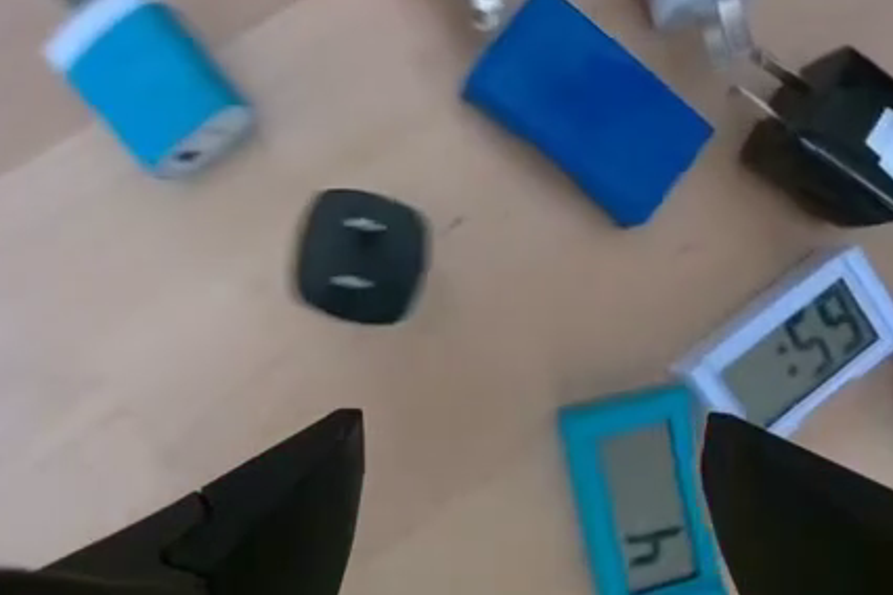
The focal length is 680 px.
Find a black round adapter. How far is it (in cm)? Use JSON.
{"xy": [357, 258], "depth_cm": 14.6}
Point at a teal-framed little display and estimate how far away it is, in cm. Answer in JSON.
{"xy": [640, 508], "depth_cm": 19.4}
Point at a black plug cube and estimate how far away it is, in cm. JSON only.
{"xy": [847, 137], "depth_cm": 17.9}
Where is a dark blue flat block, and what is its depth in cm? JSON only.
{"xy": [585, 74], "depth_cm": 18.2}
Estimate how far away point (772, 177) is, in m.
0.203
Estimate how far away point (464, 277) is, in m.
0.195
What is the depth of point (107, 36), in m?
0.148
